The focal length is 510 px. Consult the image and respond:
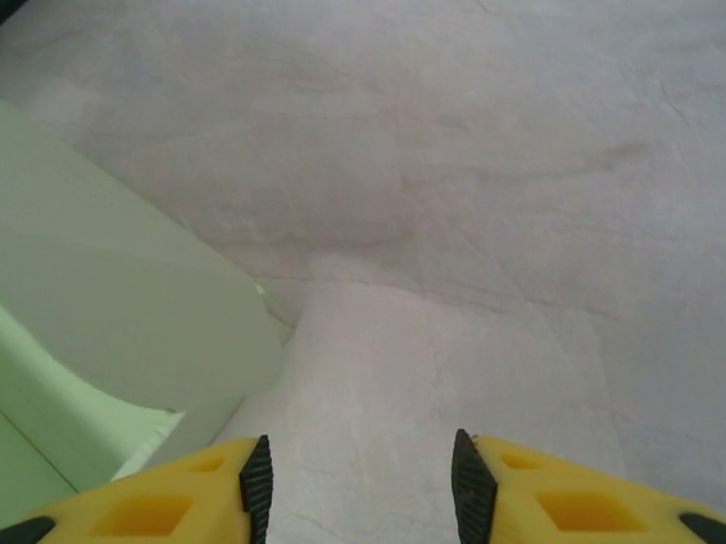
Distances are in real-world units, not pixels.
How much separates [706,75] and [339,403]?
193 millimetres

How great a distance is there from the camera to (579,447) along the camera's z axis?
16.9cm

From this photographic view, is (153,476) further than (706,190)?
No

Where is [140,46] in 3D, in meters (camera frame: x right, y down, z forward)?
(-0.115, -0.116, 0.257)

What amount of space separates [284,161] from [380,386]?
106 millimetres

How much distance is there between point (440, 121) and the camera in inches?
8.43

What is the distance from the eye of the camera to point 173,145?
0.234m

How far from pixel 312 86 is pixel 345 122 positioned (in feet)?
0.086

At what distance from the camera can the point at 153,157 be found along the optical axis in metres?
0.234

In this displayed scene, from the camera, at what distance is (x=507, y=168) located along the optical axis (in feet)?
0.665

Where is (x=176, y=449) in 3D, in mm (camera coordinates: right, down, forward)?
(-61, 58, 164)

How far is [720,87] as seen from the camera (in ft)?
0.650

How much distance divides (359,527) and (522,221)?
127 millimetres

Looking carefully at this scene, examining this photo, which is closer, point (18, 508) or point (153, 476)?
point (153, 476)

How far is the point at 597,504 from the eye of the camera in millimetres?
69

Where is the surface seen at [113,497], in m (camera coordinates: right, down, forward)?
(-0.034, 0.031, 0.068)

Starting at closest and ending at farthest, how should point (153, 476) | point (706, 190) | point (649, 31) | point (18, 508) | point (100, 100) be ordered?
point (153, 476)
point (18, 508)
point (706, 190)
point (649, 31)
point (100, 100)

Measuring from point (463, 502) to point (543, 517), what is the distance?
0.076ft

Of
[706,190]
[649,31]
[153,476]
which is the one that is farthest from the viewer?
[649,31]

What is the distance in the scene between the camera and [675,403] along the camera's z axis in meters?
0.168

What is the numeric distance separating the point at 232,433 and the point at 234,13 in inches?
7.96

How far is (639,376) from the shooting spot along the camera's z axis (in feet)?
0.564
